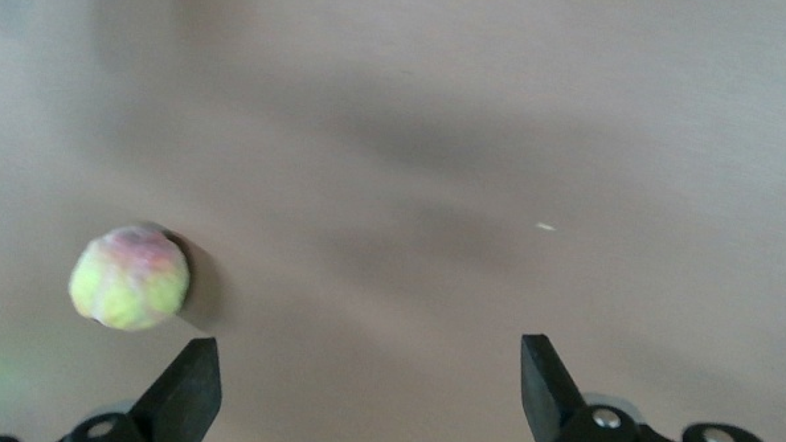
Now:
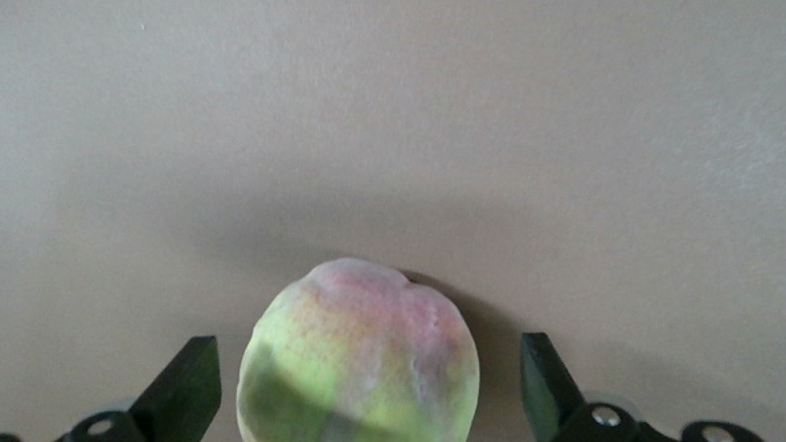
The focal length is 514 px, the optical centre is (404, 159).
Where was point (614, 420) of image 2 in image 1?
on the gripper
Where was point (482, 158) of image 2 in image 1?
[203, 181]
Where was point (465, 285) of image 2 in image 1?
[196, 241]
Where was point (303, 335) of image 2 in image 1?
[92, 261]
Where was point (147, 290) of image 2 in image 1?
[70, 230]
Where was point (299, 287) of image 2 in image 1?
[100, 240]
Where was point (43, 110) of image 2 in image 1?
[17, 128]
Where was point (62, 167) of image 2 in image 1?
[29, 161]
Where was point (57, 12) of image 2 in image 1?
[21, 73]
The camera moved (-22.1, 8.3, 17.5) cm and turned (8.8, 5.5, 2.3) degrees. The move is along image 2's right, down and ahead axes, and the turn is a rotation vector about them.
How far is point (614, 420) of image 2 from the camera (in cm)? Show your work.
Match in image 1: it moves with the camera, so can't triangulate
Depth by eye ≈ 10.2 cm
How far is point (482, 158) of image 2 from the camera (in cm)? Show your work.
Match in image 1: (203, 181)
Lens distortion: small
Without the rotation = (203, 181) rotated by (-8.8, -5.5, -2.3) degrees = (142, 274)
Parallax in x = 142 − 482 = -340 px
Pixels from centre = 142 − 404 = -262 px
Depth = (focal length × move right − pixels from centre × move ahead) / parallax = (514 × (-22.1) − (-262) × 17.5) / (-340) = (-11359.4 − (-4585)) / (-340) = -6774.4 / (-340) = 19.9 cm
